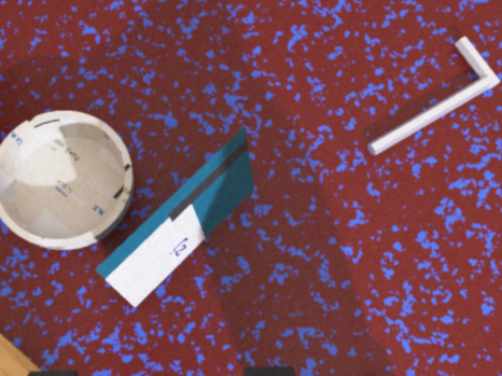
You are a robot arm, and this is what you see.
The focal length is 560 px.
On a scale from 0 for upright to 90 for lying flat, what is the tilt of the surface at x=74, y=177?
approx. 90°
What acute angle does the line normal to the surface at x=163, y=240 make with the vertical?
approx. 77°
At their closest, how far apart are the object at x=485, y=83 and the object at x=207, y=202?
approx. 6.1 cm
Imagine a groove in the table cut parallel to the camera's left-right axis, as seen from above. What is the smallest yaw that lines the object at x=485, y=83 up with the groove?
approx. 32°
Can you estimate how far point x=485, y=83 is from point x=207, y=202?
approx. 15.9 cm
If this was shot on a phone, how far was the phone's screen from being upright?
approx. 72°
